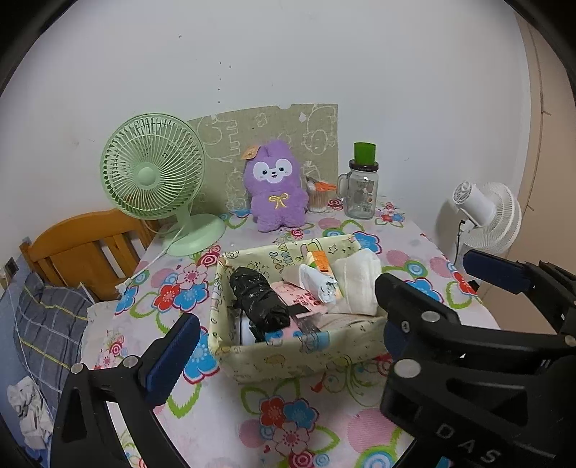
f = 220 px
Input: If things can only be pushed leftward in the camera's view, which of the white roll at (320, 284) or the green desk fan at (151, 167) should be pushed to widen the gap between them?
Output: the green desk fan
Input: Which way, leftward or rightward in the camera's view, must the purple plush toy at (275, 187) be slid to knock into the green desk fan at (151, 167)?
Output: leftward
